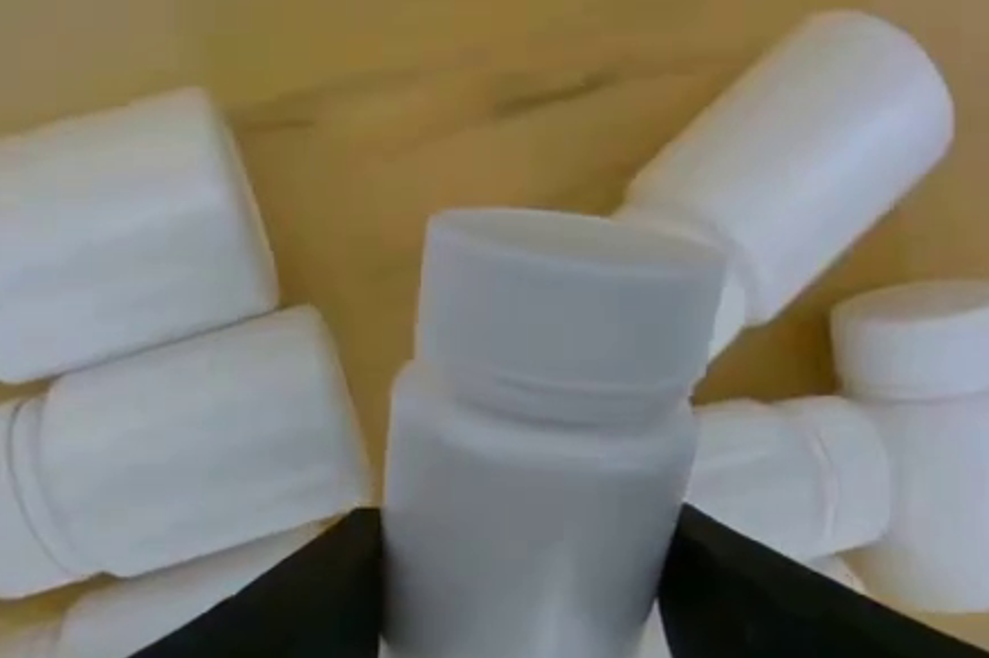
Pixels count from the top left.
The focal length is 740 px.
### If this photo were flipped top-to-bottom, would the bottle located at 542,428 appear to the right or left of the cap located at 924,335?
Left

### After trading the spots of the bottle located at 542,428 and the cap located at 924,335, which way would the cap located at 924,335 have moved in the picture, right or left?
Left

